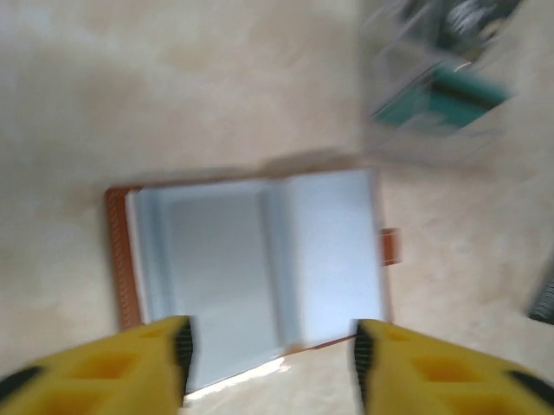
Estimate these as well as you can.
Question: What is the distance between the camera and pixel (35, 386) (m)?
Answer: About 0.058 m

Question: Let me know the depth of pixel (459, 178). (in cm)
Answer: About 30.6 cm

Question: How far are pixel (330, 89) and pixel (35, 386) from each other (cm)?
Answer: About 21.8 cm

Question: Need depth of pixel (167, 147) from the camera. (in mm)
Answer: About 169 mm

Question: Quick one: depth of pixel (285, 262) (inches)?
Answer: About 7.3 in

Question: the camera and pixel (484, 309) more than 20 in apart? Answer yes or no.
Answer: No

